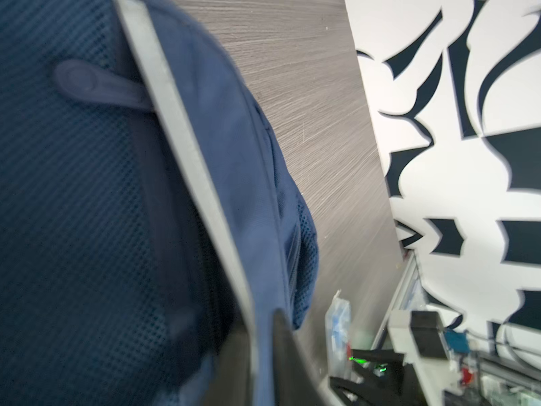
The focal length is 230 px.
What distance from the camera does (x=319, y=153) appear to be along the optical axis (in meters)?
0.36

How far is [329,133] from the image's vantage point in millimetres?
384

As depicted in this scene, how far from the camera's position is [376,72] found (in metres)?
0.50

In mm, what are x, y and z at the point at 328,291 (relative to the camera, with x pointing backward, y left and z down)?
(-359, -88, 126)

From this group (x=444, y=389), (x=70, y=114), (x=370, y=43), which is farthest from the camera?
(x=370, y=43)

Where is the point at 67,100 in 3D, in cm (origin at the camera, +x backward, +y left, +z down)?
(-6.7, 6.4, -3.0)

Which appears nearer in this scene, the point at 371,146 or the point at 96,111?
the point at 96,111

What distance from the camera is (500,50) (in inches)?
15.17

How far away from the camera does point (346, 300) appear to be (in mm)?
393

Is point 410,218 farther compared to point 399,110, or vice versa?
point 410,218

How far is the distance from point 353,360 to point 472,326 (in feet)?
1.81

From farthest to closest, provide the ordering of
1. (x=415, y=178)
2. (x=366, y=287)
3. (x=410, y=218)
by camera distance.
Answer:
(x=410, y=218) → (x=415, y=178) → (x=366, y=287)

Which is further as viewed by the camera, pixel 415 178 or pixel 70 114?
pixel 415 178

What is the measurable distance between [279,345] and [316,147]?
0.32 meters

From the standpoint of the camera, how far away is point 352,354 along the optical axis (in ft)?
0.96

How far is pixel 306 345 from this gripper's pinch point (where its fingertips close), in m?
0.26

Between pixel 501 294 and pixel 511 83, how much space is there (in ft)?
1.40

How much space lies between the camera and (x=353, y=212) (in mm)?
426

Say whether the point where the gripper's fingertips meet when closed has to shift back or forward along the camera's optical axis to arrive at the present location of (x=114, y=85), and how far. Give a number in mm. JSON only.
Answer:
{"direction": "back", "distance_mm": 22}

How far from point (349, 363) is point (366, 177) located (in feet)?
1.02

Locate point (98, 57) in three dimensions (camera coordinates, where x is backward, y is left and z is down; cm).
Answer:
(-7.2, 5.9, -4.6)

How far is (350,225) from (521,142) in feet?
1.07

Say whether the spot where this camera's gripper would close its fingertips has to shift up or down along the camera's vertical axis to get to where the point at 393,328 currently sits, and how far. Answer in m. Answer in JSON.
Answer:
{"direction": "down", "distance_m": 0.066}

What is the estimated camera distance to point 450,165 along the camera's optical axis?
0.50 meters

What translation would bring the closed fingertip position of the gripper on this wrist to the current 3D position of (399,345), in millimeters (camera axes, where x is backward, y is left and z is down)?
(-138, -131, 82)

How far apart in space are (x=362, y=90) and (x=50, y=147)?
528 millimetres

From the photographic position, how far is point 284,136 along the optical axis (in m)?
0.30
